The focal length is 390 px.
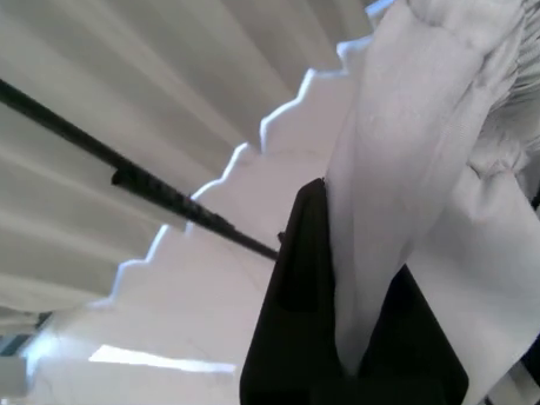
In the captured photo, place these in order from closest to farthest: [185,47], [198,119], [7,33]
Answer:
[7,33]
[185,47]
[198,119]

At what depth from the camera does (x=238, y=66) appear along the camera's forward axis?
4.047 ft

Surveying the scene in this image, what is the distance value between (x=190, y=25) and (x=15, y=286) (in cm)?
99.9

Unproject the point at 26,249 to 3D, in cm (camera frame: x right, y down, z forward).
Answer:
(-76.4, 14.7, 125.1)

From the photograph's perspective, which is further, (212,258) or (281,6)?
(212,258)

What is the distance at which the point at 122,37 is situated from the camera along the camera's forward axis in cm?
98.2

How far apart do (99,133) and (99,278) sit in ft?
1.993

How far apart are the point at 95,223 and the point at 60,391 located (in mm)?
664

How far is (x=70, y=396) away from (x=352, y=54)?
1613 millimetres

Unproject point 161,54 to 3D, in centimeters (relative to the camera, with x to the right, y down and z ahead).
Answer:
(-29.0, -39.9, 105.2)

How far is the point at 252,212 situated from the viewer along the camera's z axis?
1351 millimetres

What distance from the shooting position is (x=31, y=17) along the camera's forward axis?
2.875ft

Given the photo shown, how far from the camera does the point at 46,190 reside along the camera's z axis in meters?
1.150

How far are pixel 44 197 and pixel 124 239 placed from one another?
334mm

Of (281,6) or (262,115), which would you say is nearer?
(281,6)

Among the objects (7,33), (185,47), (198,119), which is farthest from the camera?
(198,119)

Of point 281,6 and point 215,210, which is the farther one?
point 215,210

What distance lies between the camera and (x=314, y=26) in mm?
1226

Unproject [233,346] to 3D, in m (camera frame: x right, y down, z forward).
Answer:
(-0.109, 0.447, 1.189)

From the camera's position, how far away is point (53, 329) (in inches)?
62.16

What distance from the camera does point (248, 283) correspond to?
4.099ft

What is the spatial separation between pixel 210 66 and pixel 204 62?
0.024 metres

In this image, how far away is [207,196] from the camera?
4.831 ft
